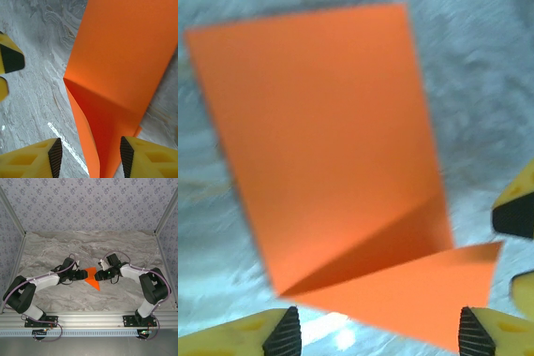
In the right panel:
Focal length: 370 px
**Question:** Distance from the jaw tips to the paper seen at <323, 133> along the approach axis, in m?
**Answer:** 0.076 metres

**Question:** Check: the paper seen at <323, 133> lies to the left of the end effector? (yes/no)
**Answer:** yes

